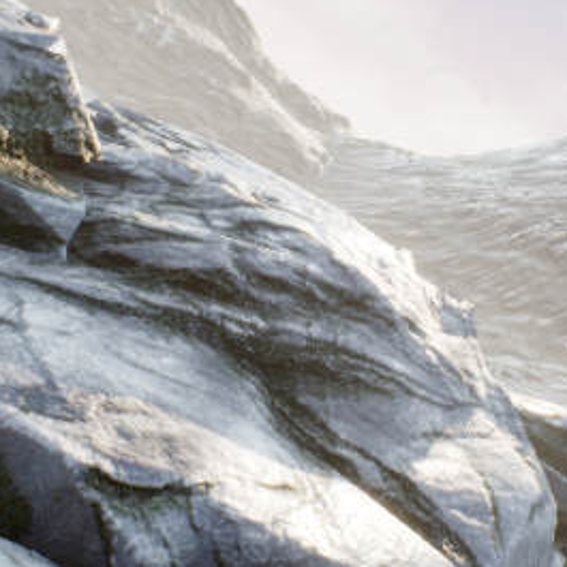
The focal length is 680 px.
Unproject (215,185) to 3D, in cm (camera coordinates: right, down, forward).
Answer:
(-177, -279, 1899)

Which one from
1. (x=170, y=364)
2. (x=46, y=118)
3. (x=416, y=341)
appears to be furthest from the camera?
(x=416, y=341)

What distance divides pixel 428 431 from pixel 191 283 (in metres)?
6.37

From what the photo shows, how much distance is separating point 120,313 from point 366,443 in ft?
18.5

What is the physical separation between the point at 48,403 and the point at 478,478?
964cm

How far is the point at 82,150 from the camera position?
56.3 ft

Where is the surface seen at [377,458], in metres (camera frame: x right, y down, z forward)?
(2.04, 3.39, 14.88)

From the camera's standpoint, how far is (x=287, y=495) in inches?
482

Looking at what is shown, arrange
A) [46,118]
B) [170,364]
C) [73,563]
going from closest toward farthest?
[73,563]
[170,364]
[46,118]

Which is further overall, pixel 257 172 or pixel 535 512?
pixel 257 172

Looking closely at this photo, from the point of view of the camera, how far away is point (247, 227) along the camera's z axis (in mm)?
17603

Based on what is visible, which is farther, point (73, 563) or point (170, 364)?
point (170, 364)

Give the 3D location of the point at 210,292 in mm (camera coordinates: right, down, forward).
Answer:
(-1458, 33, 15663)

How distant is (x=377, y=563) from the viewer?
39.5 feet

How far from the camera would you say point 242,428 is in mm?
13156

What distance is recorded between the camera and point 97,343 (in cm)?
1296

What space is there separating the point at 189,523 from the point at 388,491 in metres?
5.23

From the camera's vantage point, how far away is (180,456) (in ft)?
36.8

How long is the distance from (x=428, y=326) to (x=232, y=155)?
8787 mm

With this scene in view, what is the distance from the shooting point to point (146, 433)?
11284 mm

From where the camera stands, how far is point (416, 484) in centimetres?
1478

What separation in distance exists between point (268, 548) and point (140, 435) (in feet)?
8.05

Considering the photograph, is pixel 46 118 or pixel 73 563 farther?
pixel 46 118
